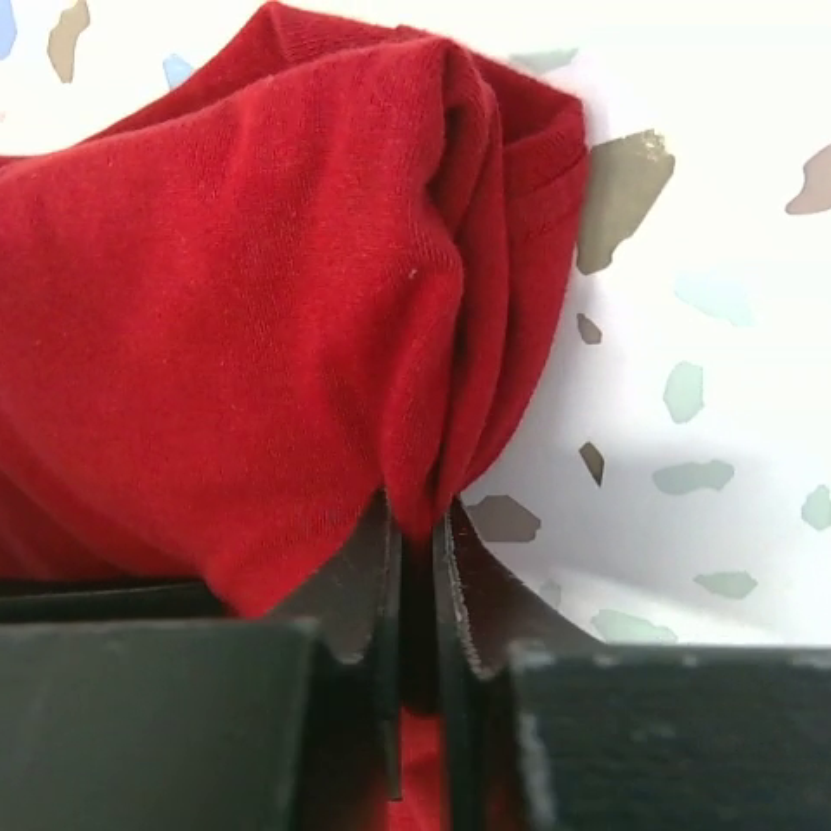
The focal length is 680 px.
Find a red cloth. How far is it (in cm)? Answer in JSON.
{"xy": [156, 347], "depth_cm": 14.2}
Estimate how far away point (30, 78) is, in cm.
15.7
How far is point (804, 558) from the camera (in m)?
0.123
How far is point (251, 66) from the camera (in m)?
0.127
